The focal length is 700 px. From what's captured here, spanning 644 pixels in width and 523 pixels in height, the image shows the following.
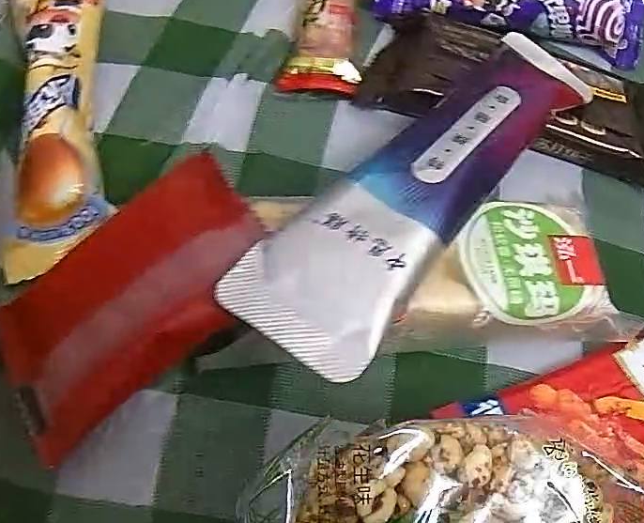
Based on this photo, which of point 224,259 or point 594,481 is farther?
point 224,259

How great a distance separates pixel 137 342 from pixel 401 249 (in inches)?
2.75

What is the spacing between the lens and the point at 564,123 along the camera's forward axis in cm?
24.2

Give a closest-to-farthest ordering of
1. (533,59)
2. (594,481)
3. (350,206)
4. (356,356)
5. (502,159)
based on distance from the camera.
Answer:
(594,481) < (356,356) < (350,206) < (502,159) < (533,59)

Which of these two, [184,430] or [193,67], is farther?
[193,67]

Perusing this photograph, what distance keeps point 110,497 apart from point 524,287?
0.127 metres

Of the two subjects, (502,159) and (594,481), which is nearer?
(594,481)

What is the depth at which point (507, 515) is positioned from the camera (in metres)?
0.122

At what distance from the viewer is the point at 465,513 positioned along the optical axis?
121 millimetres

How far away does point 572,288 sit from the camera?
19.4 centimetres

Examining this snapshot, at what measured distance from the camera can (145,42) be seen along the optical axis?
25.2cm

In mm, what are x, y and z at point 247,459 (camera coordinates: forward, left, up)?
(183, 21, -52)

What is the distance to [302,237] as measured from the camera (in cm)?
17.4

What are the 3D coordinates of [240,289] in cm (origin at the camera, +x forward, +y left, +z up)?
(16.6, 1.9, -0.6)

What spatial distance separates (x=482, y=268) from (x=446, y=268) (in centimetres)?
1.0

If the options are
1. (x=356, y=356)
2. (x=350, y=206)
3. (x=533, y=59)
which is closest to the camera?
(x=356, y=356)

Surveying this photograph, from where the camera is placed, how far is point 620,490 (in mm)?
130

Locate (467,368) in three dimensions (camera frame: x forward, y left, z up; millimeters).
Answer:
(206, -44, -32)

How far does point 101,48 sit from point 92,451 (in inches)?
5.91

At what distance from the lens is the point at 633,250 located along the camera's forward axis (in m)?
0.239

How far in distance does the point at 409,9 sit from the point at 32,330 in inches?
7.03

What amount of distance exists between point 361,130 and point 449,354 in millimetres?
86

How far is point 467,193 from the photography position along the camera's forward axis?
19.1 centimetres
